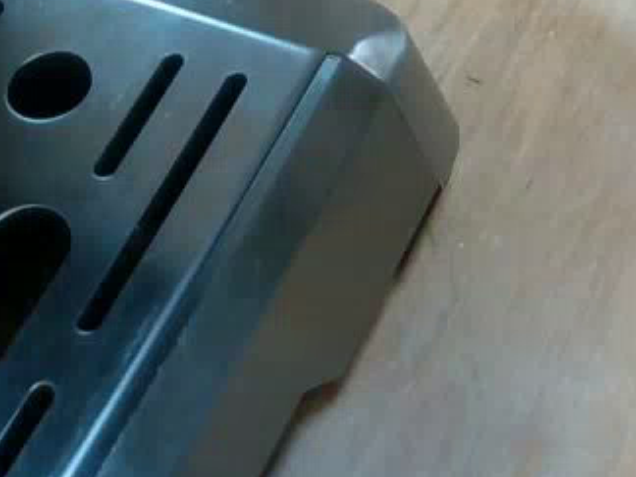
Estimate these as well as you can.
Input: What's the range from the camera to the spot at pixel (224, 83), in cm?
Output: 26.4 centimetres
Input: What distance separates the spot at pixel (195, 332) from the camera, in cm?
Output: 23.3 centimetres
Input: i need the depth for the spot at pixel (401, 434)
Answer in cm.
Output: 27.4 centimetres
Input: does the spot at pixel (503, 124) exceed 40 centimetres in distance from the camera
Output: no
